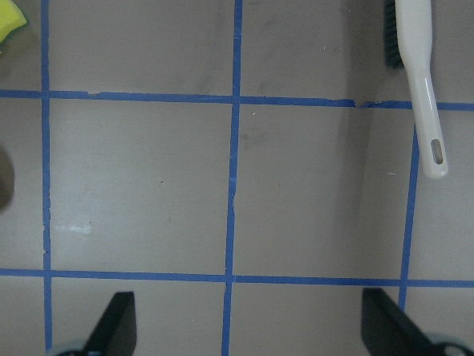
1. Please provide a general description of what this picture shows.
The picture shows a greyish surface marked with a grid of blue lines, with a white-handled brush at the upper right, a yellow-green object at the upper left corner, part of a dark brown object at the left edge, and dark gripper fingers at the bottom.
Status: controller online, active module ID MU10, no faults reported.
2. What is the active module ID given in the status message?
The active module ID is MU10.
3. From the camera, how far is the beige hand brush at [422, 59]?
41.9 cm
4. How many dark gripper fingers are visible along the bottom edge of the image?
Two gripper fingers
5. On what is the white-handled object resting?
On the greyish surface with blue lines
